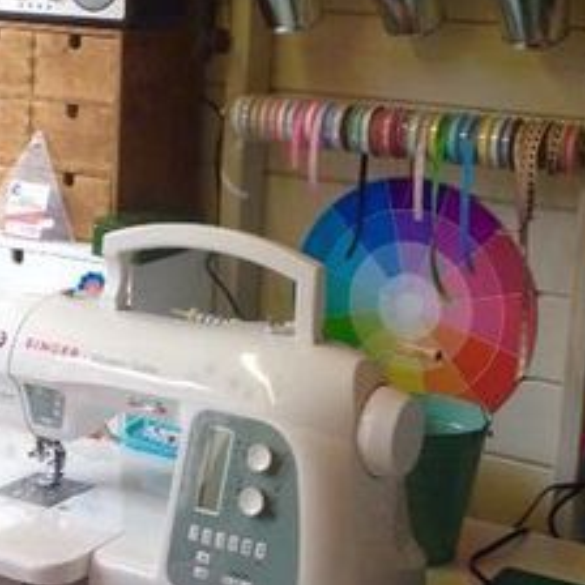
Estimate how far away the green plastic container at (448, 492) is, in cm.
194.1
